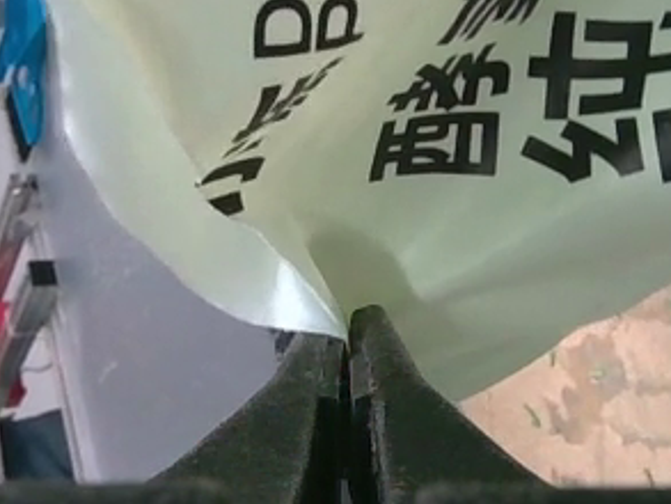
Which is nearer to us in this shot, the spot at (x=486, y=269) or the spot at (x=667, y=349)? the spot at (x=486, y=269)
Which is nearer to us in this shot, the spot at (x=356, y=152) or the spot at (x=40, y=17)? the spot at (x=356, y=152)
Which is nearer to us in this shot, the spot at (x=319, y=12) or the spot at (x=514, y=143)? the spot at (x=319, y=12)
